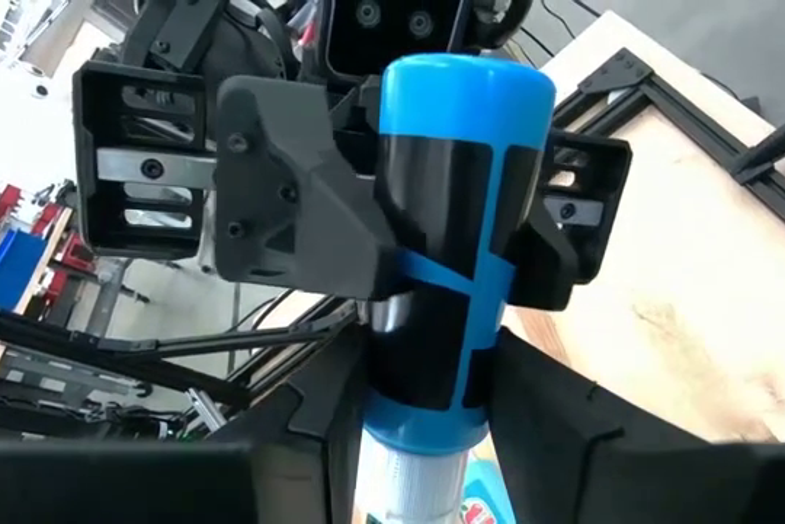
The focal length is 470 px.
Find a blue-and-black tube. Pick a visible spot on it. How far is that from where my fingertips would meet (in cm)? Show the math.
Where the fingertips would meet: pixel (424, 344), depth ≈ 10.9 cm
Blue-and-black tube: pixel (468, 104), depth ≈ 8.3 cm
Ahead = object depth - fingertip depth = 8.3 - 10.9 = -2.6 cm
Right of the fingertips ≈ 0.5 cm
Down from the fingertips ≈ -4.7 cm
Total distance = √(ahead² + right² + down²) = √((-2.6)² + 0.5² + (-4.7)²) = 5.4 cm
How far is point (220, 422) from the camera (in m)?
0.747
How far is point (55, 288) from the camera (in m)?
3.810
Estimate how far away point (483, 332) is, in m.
0.095
